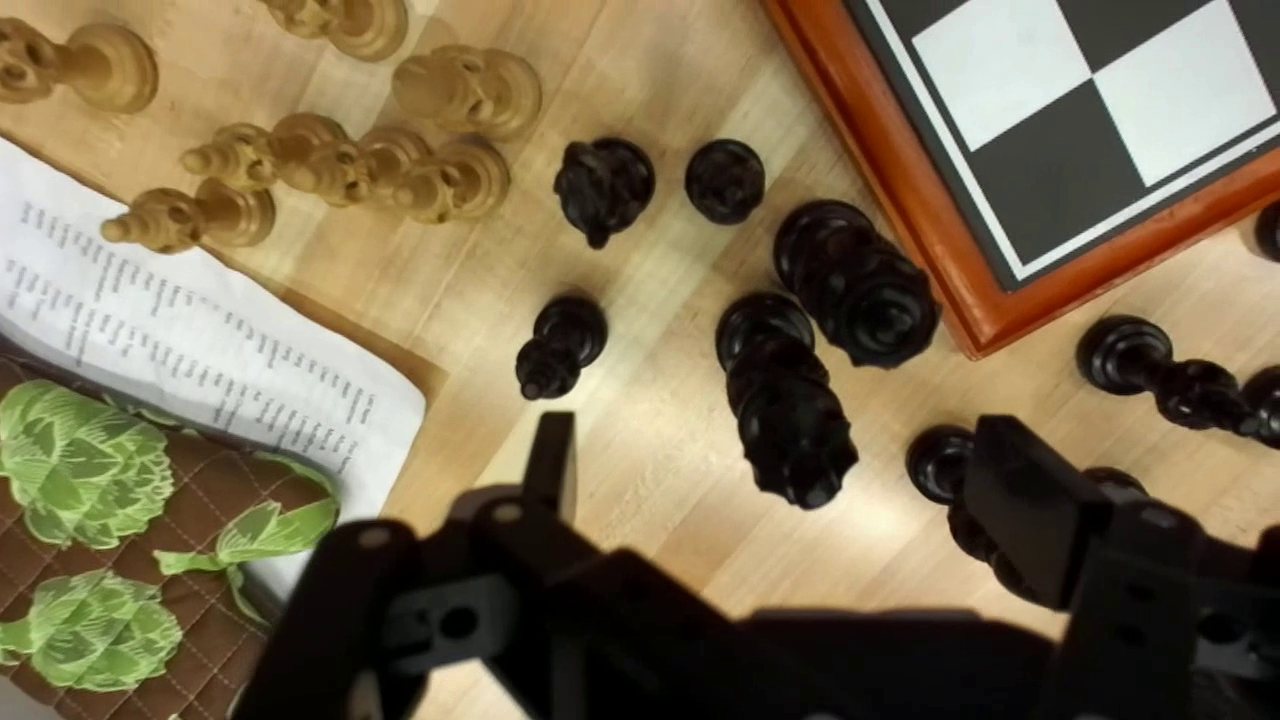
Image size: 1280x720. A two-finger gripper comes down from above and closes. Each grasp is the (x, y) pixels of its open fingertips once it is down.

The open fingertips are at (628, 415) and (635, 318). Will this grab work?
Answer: No

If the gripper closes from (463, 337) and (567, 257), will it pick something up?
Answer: No

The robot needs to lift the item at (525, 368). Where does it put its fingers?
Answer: [[504, 374], [604, 328]]

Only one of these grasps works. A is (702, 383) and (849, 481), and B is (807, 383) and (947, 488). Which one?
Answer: A

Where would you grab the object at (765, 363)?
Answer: [[728, 343], [851, 489]]

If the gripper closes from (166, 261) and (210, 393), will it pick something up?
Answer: No

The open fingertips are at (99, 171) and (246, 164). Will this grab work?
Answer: No

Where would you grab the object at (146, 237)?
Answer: [[148, 139], [214, 295]]

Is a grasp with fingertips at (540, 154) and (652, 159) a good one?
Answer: Yes

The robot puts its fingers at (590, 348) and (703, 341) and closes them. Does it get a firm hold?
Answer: No

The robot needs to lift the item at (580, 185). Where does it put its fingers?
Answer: [[536, 191], [655, 188]]

